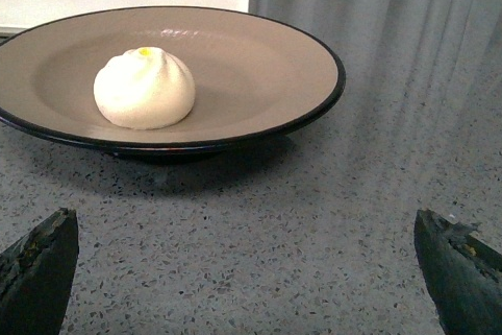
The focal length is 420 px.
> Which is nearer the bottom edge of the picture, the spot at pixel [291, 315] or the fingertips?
The spot at pixel [291, 315] is closer to the bottom edge than the fingertips.
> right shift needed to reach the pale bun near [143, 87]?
No
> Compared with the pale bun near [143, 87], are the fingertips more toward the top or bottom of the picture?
The fingertips are nearer the bottom of the picture than the pale bun near [143, 87].
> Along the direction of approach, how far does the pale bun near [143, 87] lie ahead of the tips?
The fingertips would draw level with the pale bun near [143, 87] after a forward move of 0.124 metres.
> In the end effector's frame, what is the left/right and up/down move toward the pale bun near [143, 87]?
To line the gripper up with the pale bun near [143, 87] in its own frame, it should move 0.040 metres to the left and 0.021 metres down.
